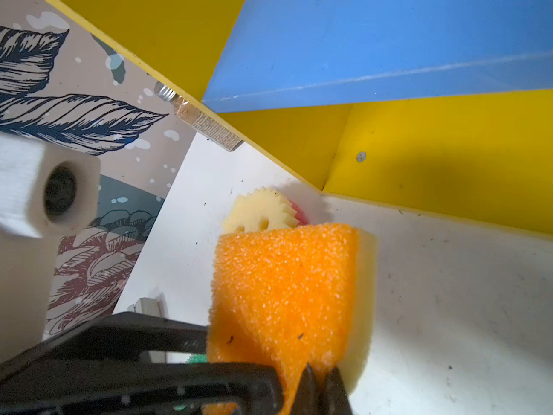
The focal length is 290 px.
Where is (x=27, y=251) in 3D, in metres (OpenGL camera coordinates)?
(-0.090, -0.015, -0.121)

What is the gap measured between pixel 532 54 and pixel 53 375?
0.521ft

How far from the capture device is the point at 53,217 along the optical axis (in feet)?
0.405

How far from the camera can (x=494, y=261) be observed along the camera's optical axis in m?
0.163

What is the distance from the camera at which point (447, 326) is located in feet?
0.559

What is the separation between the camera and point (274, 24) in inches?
6.16

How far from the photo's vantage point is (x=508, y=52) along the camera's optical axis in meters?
0.065

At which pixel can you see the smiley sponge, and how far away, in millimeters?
[260, 213], 286 millimeters

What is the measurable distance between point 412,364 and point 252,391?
0.131 metres

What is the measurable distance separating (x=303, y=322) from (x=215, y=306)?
0.052 m

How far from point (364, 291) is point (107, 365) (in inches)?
3.56

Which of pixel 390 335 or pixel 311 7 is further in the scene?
pixel 390 335

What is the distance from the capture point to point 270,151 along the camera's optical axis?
232 millimetres

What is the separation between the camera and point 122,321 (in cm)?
14.1

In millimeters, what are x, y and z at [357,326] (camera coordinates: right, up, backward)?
(27, -37, -92)

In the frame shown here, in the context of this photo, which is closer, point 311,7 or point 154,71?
point 311,7

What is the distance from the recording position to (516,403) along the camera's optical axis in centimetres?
13.4

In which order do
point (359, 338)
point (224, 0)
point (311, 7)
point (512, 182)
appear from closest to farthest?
point (359, 338) → point (311, 7) → point (512, 182) → point (224, 0)
